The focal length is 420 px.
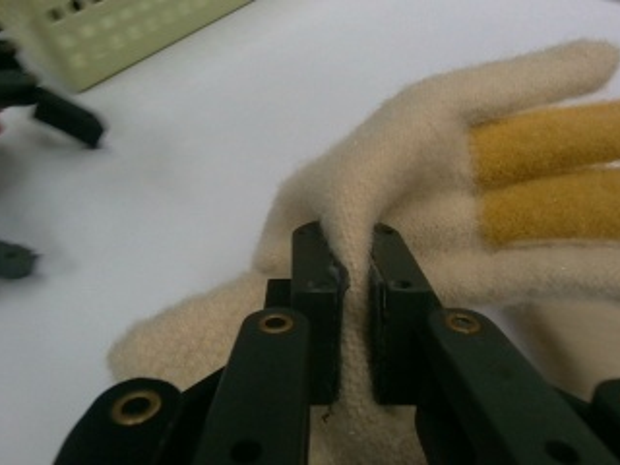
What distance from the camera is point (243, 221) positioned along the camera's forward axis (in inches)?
8.63

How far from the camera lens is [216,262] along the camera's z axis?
0.677 ft

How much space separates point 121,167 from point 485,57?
24.8 centimetres

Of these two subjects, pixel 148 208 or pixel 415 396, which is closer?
pixel 415 396

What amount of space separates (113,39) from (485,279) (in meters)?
0.30

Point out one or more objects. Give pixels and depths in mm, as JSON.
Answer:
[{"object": "basket", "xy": [117, 30], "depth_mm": 290}, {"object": "glove", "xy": [438, 126], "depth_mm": 109}]

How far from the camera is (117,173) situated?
248 mm

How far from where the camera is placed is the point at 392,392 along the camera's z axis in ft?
0.26

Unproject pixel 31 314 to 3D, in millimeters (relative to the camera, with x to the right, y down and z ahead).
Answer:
(-133, 39, 197)

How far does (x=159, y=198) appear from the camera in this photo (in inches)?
9.21

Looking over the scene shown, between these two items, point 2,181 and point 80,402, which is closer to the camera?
point 80,402

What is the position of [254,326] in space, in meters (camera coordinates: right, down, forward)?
(-0.009, 0.016, 0.071)

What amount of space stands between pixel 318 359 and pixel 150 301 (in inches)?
5.56

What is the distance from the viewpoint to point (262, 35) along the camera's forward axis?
12.73 inches

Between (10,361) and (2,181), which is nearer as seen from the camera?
(10,361)

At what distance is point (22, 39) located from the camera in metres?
0.31

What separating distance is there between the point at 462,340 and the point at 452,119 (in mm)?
66

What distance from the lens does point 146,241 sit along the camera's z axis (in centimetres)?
21.8
